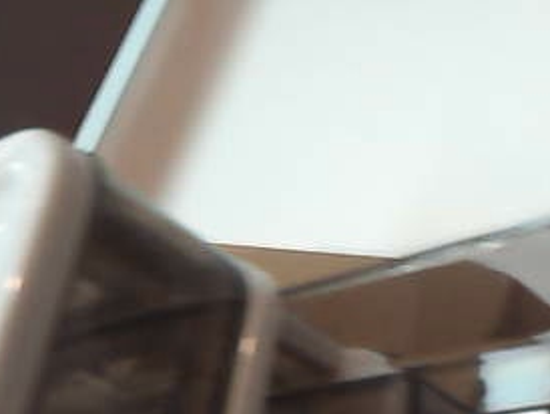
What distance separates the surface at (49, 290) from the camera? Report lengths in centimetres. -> That's 14.8 cm.
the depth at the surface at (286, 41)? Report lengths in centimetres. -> Estimated at 62.1 cm.
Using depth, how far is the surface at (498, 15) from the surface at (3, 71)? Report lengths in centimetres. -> I'd say 34.7 cm.
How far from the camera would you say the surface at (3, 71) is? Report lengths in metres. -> I'd say 0.654 m.
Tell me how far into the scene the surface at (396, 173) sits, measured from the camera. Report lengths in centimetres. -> 47.9 cm, roughly.
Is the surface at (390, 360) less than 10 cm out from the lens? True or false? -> False.
